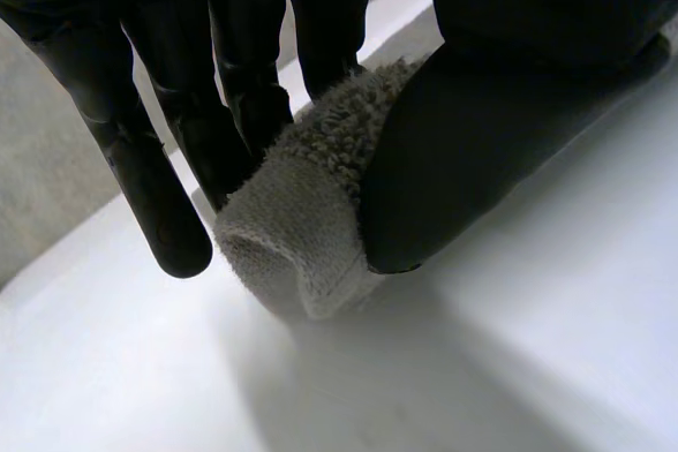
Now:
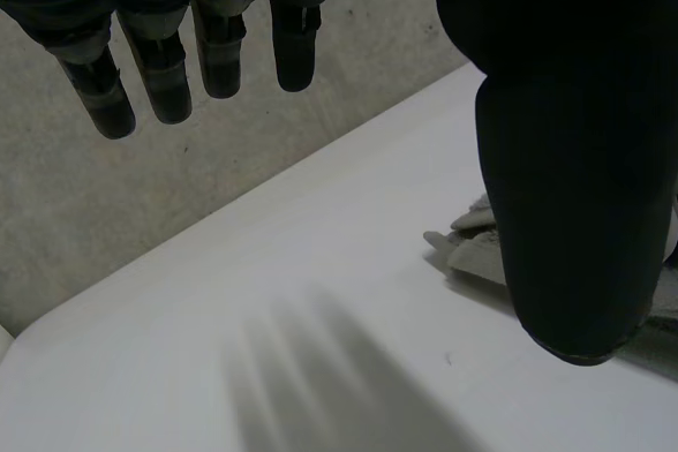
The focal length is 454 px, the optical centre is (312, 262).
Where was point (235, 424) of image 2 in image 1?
[268, 310]
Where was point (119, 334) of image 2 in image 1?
[112, 265]
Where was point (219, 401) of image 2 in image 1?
[244, 294]
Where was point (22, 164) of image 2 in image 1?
out of view
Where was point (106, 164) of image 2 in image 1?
[64, 94]
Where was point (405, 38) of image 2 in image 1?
out of view
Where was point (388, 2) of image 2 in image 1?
out of view
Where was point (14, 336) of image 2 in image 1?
out of view
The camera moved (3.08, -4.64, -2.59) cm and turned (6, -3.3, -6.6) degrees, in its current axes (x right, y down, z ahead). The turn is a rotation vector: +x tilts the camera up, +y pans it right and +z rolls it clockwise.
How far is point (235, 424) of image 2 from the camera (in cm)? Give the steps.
Match in image 1: (268, 310)
Lens distortion: small
Without the rotation = (268, 310) rotated by (-6, 3.3, 6.6) degrees = (286, 354)
Disparity in y = 354 − 424 = -70 px
Pixels from centre = 354 − 262 = 92 px
Depth = (focal length × move down − pixels from centre × move ahead) / disparity = (454 × (-4.64) − 92 × (-2.59)) / (-70) = (-2106.56 − (-238.28)) / (-70) = -1868.28 / (-70) = 26.7 cm
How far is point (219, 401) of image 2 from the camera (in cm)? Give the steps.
Match in image 1: (244, 294)
Lens distortion: small
Without the rotation = (244, 294) rotated by (-6, 3.3, 6.6) degrees = (264, 335)
Disparity in y = 335 − 401 = -66 px
Pixels from centre = 335 − 262 = 73 px
Depth = (focal length × move down − pixels from centre × move ahead) / disparity = (454 × (-4.64) − 73 × (-2.59)) / (-66) = (-2106.56 − (-189.07)) / (-66) = -1917.49 / (-66) = 29.1 cm
